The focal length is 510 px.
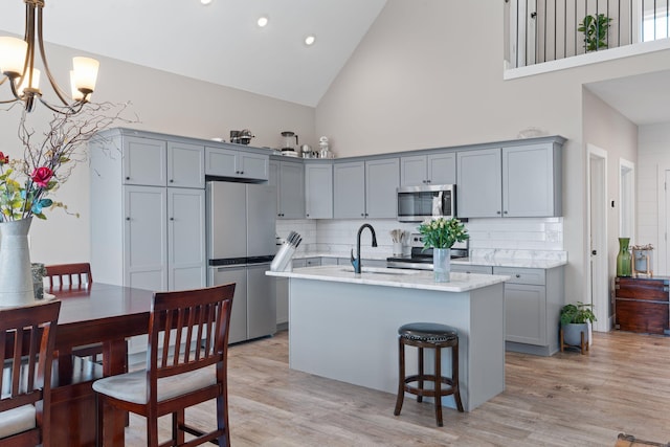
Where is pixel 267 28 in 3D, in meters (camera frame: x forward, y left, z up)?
(6.09, 0.81, 2.33)

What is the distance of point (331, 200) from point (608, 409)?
4265mm

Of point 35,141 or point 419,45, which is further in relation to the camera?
point 419,45

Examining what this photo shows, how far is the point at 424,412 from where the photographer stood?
348cm

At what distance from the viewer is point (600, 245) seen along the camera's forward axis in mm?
6125

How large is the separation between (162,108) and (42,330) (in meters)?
4.13

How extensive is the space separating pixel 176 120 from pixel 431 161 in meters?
3.00

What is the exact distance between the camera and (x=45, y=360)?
1.89 metres

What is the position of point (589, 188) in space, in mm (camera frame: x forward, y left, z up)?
(5727, -2870, 389)

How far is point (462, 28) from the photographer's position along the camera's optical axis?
6.20 m

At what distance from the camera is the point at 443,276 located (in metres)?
3.63

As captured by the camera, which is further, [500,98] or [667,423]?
[500,98]

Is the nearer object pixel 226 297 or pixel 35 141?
pixel 226 297

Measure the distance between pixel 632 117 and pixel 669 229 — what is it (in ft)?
5.64

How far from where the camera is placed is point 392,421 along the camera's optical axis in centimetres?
334

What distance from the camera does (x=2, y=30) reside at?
438cm

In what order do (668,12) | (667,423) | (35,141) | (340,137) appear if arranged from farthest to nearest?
(340,137) > (668,12) > (35,141) > (667,423)

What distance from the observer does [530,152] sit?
5.35 meters

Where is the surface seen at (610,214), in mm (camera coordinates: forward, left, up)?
(6453, -3500, 120)

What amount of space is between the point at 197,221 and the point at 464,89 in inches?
139

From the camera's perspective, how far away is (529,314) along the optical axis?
501 centimetres

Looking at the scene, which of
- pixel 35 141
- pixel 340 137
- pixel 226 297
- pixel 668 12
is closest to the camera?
pixel 226 297

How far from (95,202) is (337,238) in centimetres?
338
